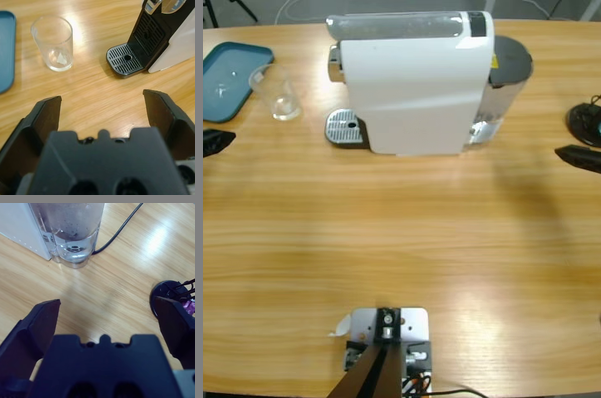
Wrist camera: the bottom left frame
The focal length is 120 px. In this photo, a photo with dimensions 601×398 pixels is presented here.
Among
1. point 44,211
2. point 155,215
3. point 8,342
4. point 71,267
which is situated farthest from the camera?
point 155,215

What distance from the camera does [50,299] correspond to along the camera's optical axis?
0.804ft

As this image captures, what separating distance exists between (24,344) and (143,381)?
6.8 cm

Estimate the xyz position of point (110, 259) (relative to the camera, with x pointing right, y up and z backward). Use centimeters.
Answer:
(3.0, 9.3, -28.3)

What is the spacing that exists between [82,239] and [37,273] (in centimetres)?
12.3

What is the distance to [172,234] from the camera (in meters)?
0.326

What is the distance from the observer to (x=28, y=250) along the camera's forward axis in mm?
262

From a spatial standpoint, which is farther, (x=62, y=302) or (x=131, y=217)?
(x=131, y=217)

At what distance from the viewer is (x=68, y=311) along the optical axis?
0.243m

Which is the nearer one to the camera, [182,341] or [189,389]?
[189,389]

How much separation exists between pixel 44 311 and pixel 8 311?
187mm

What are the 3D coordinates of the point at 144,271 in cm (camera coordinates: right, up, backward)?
(11.4, 7.0, -28.9)

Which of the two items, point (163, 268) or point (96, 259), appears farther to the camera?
point (163, 268)

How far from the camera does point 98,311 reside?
25.1 cm

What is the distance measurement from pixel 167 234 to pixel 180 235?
0.042 meters

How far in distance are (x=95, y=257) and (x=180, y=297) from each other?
20.1cm

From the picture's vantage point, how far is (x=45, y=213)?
0.484 feet

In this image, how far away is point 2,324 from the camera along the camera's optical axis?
8.76 inches

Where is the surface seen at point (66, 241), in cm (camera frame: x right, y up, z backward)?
(-4.8, 8.9, -19.1)

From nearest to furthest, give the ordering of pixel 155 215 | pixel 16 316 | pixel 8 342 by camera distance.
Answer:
pixel 8 342, pixel 16 316, pixel 155 215

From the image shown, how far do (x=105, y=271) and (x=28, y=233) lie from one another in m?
0.152

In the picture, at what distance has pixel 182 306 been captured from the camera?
0.083m

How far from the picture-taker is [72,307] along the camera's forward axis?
0.807ft
